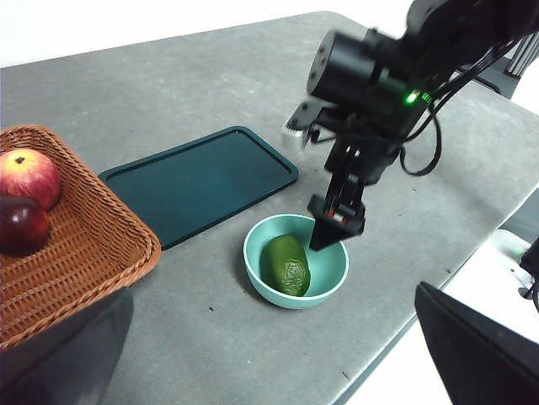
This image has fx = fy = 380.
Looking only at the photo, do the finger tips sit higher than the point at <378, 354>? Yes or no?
Yes.
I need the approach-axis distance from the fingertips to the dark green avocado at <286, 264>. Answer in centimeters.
27.1 cm or so.
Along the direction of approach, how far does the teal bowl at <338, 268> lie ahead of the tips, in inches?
Estimated 11.0 in.
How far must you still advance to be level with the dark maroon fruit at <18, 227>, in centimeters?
About 25.6 cm, forward only.
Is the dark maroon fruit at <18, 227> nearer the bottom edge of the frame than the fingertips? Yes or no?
No.
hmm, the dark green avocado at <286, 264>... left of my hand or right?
I'm going with right.
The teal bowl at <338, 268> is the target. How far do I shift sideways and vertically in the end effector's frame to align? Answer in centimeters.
The alignment correction needed for the teal bowl at <338, 268> in the end effector's frame is 7.2 cm right and 15.4 cm down.
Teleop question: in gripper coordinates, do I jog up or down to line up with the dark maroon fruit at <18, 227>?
In the tool frame, pointing straight at the dark maroon fruit at <18, 227> requires the gripper to move down.
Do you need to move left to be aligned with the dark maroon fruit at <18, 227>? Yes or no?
Yes
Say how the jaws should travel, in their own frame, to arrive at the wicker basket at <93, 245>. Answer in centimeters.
The TCP reaches the wicker basket at <93, 245> after a tool-frame translation of 21.4 cm left, 13.3 cm down and 30.0 cm forward.
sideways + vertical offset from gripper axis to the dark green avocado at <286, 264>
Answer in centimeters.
To center the dark green avocado at <286, 264> on the tool axis, the gripper moves 1.1 cm right and 14.3 cm down.
